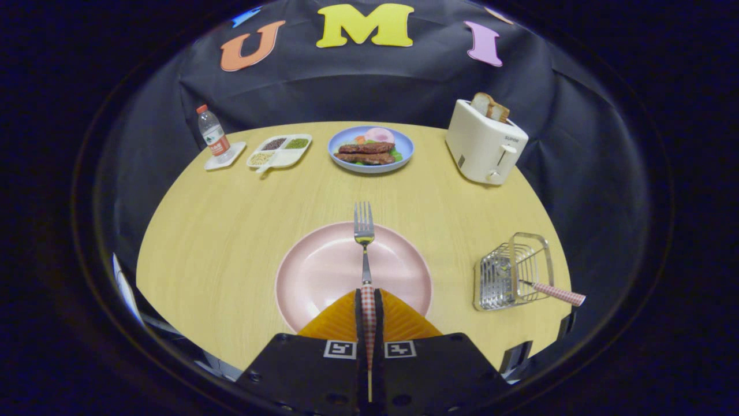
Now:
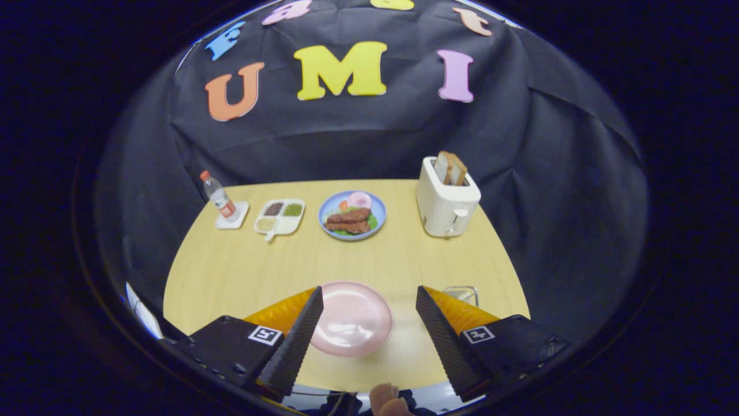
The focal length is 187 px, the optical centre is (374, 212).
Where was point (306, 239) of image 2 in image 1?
[308, 172]
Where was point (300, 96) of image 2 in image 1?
[319, 44]
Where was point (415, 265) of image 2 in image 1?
[452, 211]
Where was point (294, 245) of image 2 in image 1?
[292, 179]
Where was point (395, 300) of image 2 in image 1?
[430, 251]
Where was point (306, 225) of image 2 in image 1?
[311, 157]
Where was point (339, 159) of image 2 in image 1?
[357, 103]
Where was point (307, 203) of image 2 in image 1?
[315, 137]
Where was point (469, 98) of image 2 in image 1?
[498, 63]
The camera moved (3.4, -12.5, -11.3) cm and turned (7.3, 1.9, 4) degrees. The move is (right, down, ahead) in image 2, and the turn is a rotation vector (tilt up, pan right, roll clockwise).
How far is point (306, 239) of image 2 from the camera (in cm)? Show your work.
Match in image 1: (308, 172)
Lens distortion: too large to triangulate
Depth by eye ≈ 48.9 cm
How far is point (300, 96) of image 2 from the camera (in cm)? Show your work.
Match in image 1: (319, 44)
Lens distortion: too large to triangulate
Depth by eye ≈ 51.8 cm
